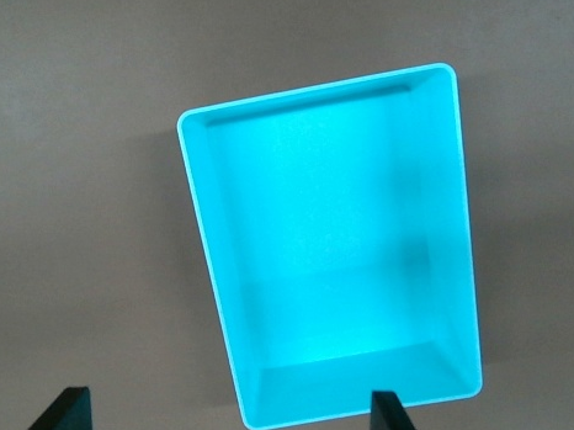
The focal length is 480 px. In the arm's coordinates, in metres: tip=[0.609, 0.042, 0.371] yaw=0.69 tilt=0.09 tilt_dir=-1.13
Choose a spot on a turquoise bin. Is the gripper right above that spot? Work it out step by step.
Turquoise bin: at (328, 187)
Going straight down, the gripper lands at: (259, 224)
Error right in the picture ~ 0.066 m
Error up in the picture ~ 0.035 m
Picture right, in the arm's axes = (cos(yaw), sin(yaw)) = (cos(0.69), sin(0.69)) = (0.771, 0.637)
Picture up, in the arm's axes = (-sin(yaw), cos(yaw)) = (-0.637, 0.771)
Move = error right * picture right + error up * picture up = 0.066 * (0.771, 0.637) + 0.035 * (-0.637, 0.771) = (0.029, 0.069) m
New position = tip + move = (0.609, 0.042) + (0.029, 0.069) = (0.638, 0.111) m
Distance to move = sqrt(0.029**2 + 0.069**2) = 0.075 m
Lined up (within 0.02 m)? 0.075 >= 0.02, so no
